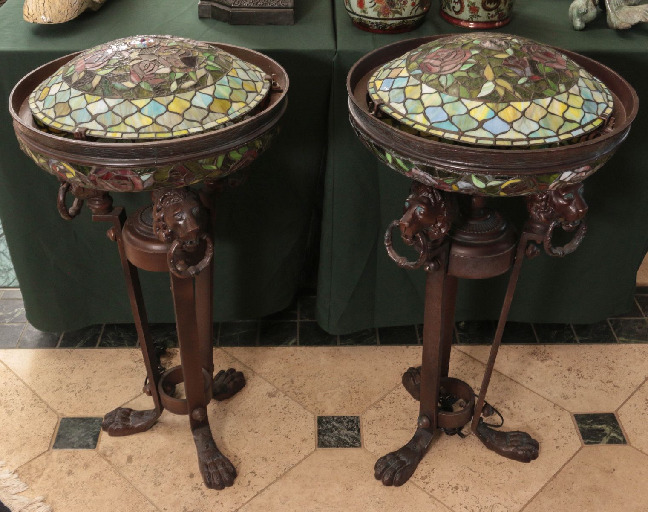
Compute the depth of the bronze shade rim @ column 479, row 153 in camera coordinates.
Roughly 1.79 m.
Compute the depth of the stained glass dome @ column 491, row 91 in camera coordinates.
Roughly 1.86 m.
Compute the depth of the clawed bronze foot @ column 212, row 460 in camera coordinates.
Roughly 2.40 m.
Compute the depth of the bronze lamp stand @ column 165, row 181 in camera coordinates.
Roughly 1.87 m.
